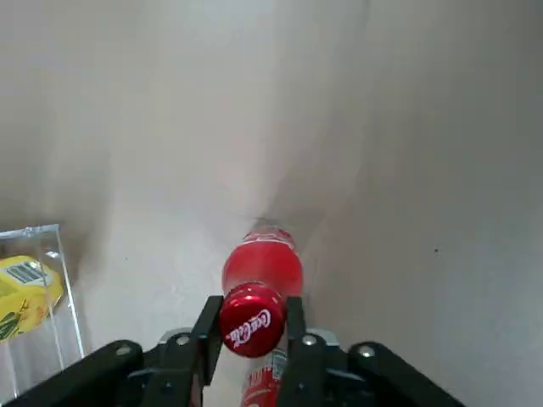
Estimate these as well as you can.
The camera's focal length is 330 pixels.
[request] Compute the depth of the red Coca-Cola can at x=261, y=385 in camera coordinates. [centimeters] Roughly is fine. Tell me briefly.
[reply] The red Coca-Cola can at x=261, y=385 sits about 27cm away.
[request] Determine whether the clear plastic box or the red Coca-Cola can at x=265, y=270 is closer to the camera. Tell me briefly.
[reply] The red Coca-Cola can, it seems.
